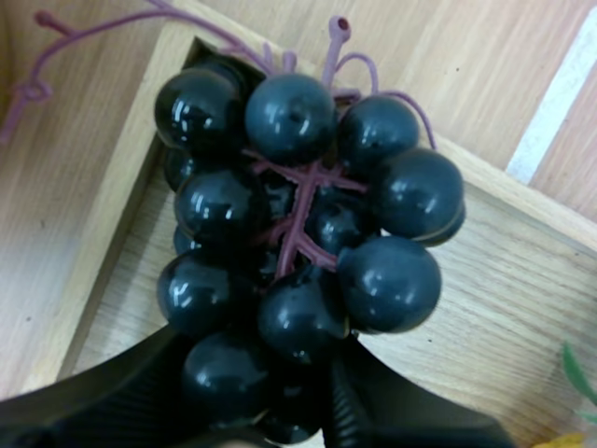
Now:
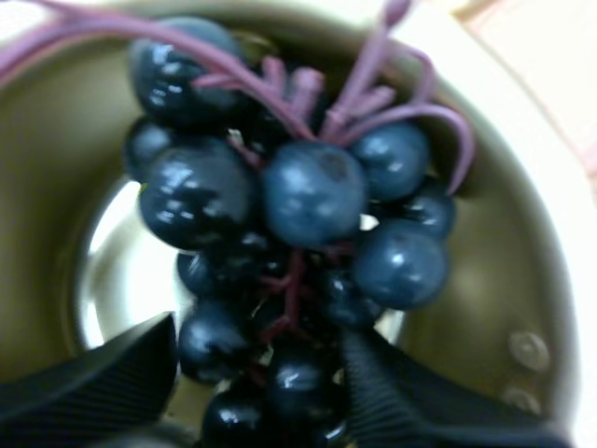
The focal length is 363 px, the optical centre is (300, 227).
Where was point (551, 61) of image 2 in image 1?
out of view
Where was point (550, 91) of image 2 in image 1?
out of view
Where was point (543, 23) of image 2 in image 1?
out of view
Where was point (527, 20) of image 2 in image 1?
out of view
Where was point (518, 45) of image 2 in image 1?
out of view
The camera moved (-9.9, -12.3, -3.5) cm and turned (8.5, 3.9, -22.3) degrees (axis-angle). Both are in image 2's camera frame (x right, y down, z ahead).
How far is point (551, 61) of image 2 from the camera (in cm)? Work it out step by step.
Same point in image 1: out of view, so can't triangulate
Estimated depth ≈ 14.9 cm
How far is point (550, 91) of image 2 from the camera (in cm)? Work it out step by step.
Same point in image 1: out of view, so can't triangulate
Estimated depth ≈ 15.0 cm
